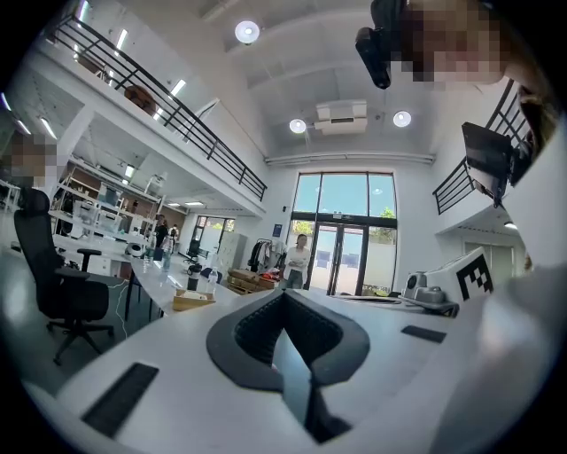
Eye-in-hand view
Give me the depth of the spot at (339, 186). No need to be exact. Approx. 15 feet
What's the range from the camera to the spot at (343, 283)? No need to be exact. Approx. 12 feet
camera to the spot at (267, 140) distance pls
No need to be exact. Approx. 16 feet
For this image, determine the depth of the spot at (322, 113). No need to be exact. Approx. 10 feet
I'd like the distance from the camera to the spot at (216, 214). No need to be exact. Approx. 21 feet
